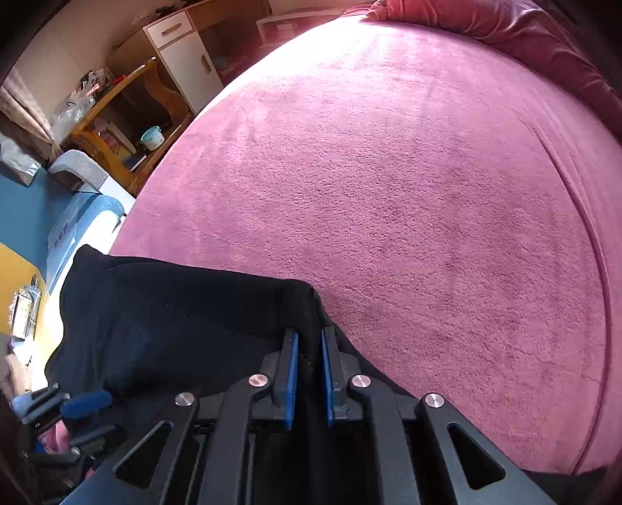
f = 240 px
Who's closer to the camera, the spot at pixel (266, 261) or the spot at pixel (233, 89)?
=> The spot at pixel (266, 261).
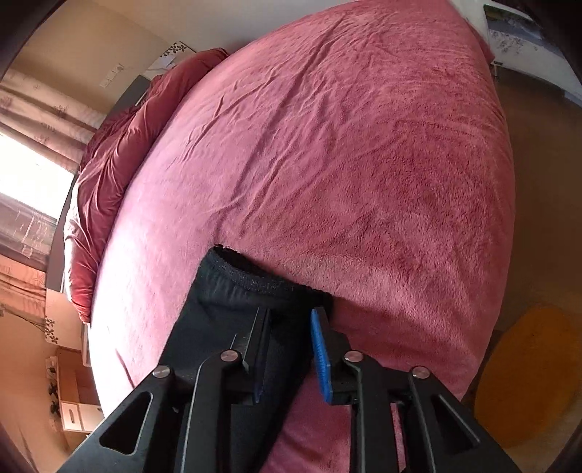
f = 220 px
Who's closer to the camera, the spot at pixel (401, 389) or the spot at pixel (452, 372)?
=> The spot at pixel (401, 389).
